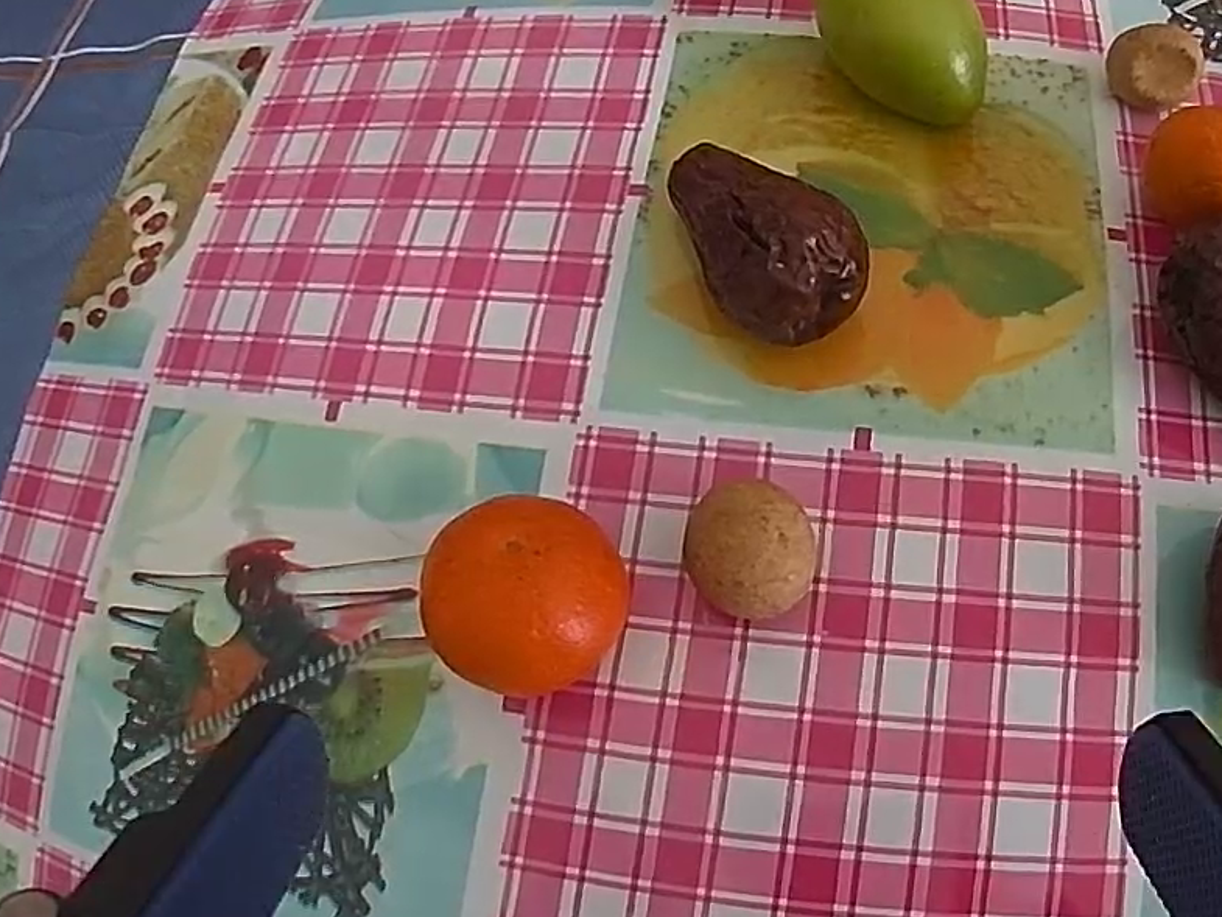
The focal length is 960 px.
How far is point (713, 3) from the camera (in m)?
0.25
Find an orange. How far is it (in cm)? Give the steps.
Position in the image: (522, 575)
Endpoints: (419, 595), (628, 595)
Apparent size = 628 - 419 = 209 px
Physical size: about 3.8 cm
Distance from the camera = focal length * physical size / apparent size = 960 * 3.8 / 209 = 17.5 cm
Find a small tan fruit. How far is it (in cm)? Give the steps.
Position in the image: (746, 541)
Endpoints: (750, 478), (750, 620)
Apparent size = 620 - 478 = 142 px
Physical size: about 2.6 cm
Distance from the camera = focal length * physical size / apparent size = 960 * 2.6 / 142 = 17.6 cm
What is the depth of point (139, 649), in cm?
19.4
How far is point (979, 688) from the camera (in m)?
0.18
